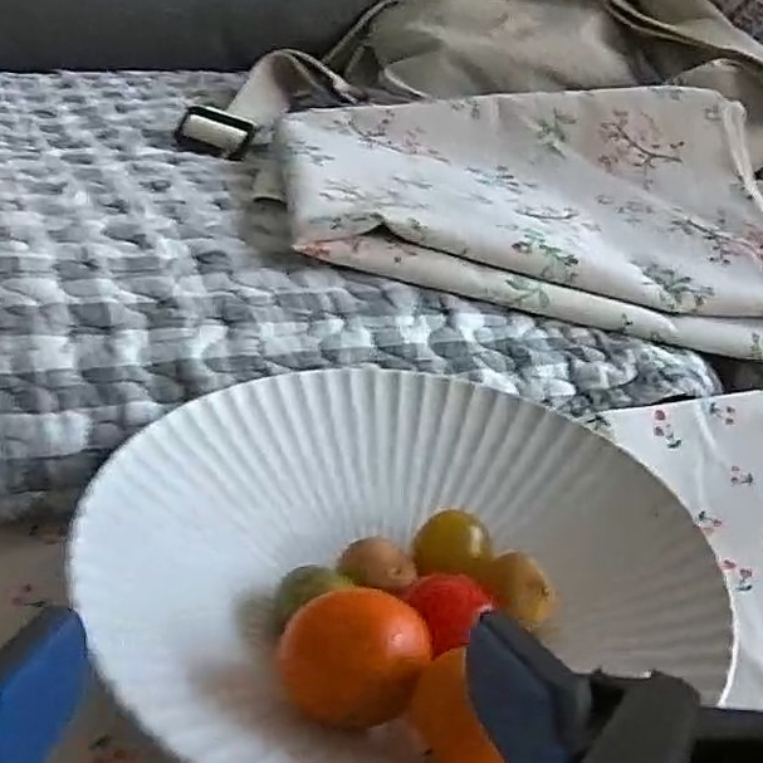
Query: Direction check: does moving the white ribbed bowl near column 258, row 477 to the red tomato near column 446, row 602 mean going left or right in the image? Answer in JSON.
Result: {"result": "right"}
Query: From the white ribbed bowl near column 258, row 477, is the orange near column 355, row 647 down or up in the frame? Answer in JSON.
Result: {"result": "down"}
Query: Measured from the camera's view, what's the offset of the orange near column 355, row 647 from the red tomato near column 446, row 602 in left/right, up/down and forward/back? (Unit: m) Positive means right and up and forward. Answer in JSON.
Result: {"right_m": -0.031, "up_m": -0.005, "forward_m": -0.034}
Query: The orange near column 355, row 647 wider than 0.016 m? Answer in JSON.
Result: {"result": true}
